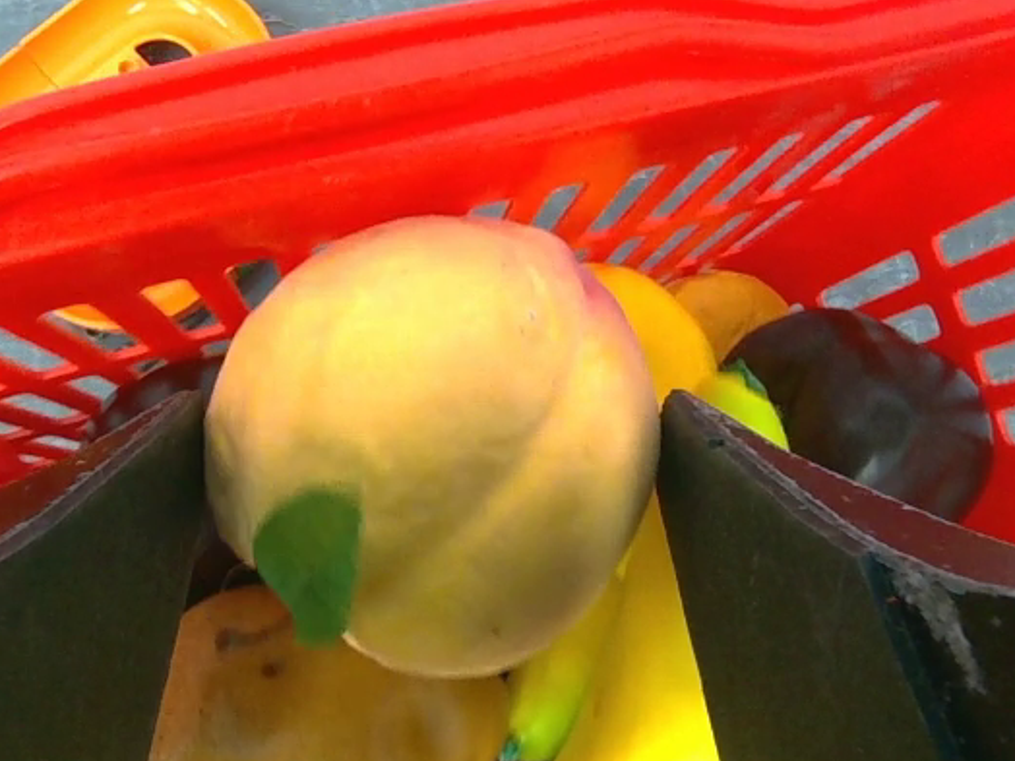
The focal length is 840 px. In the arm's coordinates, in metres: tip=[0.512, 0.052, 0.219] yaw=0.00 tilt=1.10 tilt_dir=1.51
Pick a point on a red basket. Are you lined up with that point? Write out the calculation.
Red basket: at (816, 124)
Where the gripper would land if lowered straight down: (430, 406)
Error right in the image ≈ 0.074 m
Error up in the image ≈ 0.054 m
Image right, in the arm's axes = (cos(yaw), sin(yaw)) = (cos(0.00), sin(0.00)) = (1.000, 0.000)
Image up, in the arm's axes = (-sin(yaw), cos(yaw)) = (0.000, 1.000)
Move = error right * image right + error up * image up = 0.074 * (1.000, 0.000) + 0.054 * (0.000, 1.000) = (0.074, 0.054) m
Goal = tip + move = (0.512, 0.052) + (0.074, 0.054) = (0.586, 0.106) m
Distance to move = sqrt(0.074^2 + 0.054^2) = 0.092 m
Lined up (within 0.02 m)? 0.092 >= 0.02, so no
